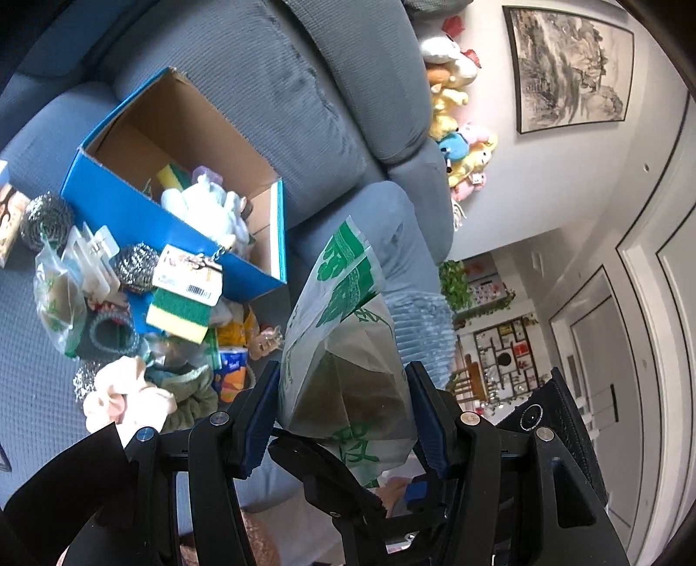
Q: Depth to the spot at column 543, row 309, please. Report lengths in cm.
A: Around 328.9 centimeters.
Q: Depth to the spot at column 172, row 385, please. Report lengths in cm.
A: Around 21.3 centimeters.
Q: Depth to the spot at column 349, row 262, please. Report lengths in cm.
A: Around 9.8 centimeters.
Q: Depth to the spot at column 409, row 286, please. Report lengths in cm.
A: Around 98.3 centimeters.
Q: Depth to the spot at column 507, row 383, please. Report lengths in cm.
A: Around 358.9 centimeters.
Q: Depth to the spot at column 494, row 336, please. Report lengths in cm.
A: Around 389.4 centimeters.
